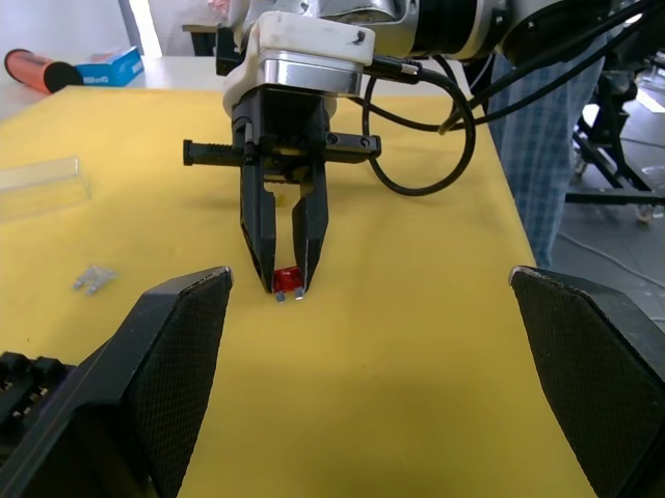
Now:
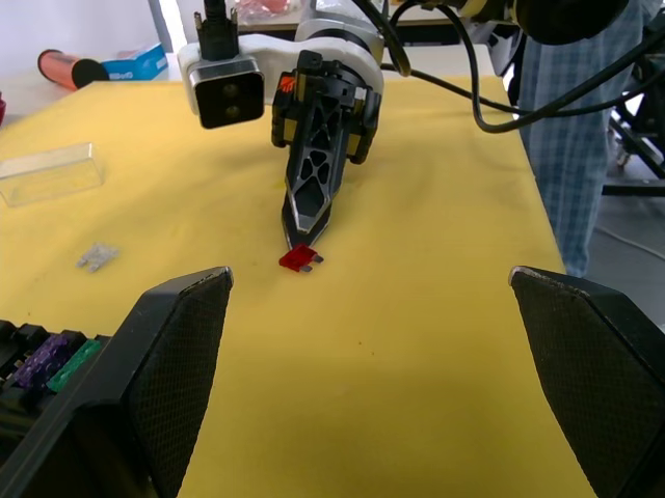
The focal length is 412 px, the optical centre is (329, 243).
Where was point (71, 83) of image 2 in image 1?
[42, 86]
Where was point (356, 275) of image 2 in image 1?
[358, 298]
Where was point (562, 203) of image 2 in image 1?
[529, 211]
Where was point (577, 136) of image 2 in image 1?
[544, 148]
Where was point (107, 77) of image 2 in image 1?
[81, 81]
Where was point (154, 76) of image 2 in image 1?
[129, 80]
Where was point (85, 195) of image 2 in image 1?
[73, 211]
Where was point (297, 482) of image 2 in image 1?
out of view
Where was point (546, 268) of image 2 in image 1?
hidden
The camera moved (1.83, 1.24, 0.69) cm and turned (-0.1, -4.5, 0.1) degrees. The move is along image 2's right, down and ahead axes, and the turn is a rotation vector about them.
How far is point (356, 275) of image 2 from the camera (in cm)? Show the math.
Same point in image 1: (358, 298)
Lens distortion: small
Corrected for the turn = (358, 298) rotated by (0.1, 4.5, -0.1) degrees = (391, 298)
Shift in x = 391 - 356 = 35 px
Pixels from centre = 391 - 329 = 62 px
Depth = (focal length * move right - pixels from centre * move ahead) / shift = (412 * 1.83 - 62 * 0.69) / 35 = (753.96 - 42.78) / 35 = 711.18 / 35 = 20.3 cm
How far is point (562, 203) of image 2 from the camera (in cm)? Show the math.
Same point in image 1: (529, 211)
Lens distortion: small
Corrected for the turn = (529, 211) rotated by (0.1, 4.5, -0.1) degrees = (571, 208)
Shift in x = 571 - 562 = 9 px, too small to triangulate
Depth by eye: about 95.7 cm
